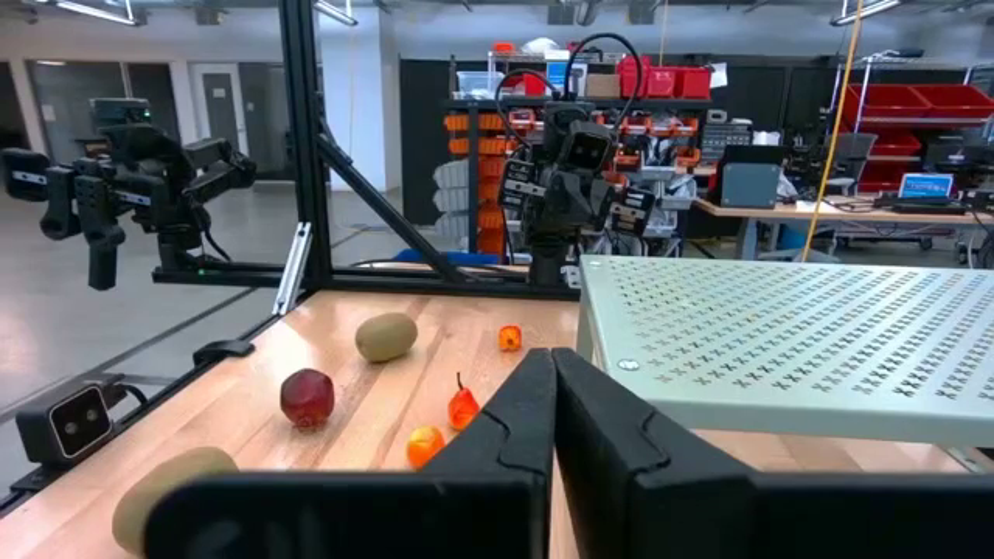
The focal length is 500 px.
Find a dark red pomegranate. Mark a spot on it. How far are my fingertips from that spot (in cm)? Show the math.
Where the fingertips would meet: at (547, 367), depth: about 10.9 cm
Dark red pomegranate: at (308, 388), depth: about 42.4 cm
Ahead = object depth - fingertip depth = 42.4 - 10.9 = 31.5 cm
Right of the fingertips: about -17.2 cm
Down from the fingertips: about 7.2 cm
Total distance = sqrt(ahead^2 + right^2 + down^2) = sqrt(31.5^2 + (-17.2)^2 + 7.2^2) = 36.6 cm
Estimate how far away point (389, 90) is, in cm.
487.2
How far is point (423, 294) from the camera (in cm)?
78.4
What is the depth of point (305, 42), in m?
0.689
